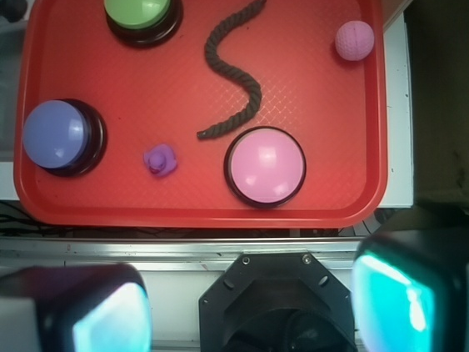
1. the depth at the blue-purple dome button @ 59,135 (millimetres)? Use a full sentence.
Relative to the camera, the blue-purple dome button @ 59,135 sits at a depth of 266mm.
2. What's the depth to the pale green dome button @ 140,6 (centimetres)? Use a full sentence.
From the viewpoint of this photo, the pale green dome button @ 140,6 is 26.7cm away.
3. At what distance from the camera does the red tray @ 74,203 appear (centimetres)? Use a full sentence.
Looking through the camera, the red tray @ 74,203 is about 29.1cm away.
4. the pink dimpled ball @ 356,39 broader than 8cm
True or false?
False.
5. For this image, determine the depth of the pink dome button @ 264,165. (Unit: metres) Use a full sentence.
The range from the camera to the pink dome button @ 264,165 is 0.264m.
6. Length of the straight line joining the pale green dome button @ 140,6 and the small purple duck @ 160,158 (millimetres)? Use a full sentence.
distance from the pale green dome button @ 140,6 to the small purple duck @ 160,158 is roughly 157mm
